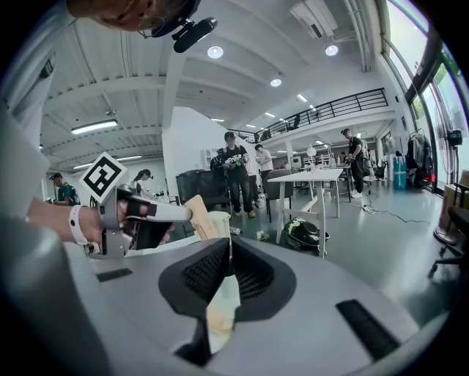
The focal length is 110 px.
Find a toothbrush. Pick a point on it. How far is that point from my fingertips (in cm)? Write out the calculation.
Where the fingertips would meet: at (227, 237), depth ≈ 10.7 cm
Toothbrush: at (196, 219), depth ≈ 19.1 cm
Forward = object depth - fingertip depth = 19.1 - 10.7 = 8.4 cm
Right of the fingertips ≈ -6.2 cm
Down from the fingertips ≈ 0.8 cm
Total distance = √(forward² + right² + down²) = √(8.4² + (-6.2)² + 0.8²) = 10.5 cm
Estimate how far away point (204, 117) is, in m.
3.678
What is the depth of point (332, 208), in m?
1.650
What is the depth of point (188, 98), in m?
4.788
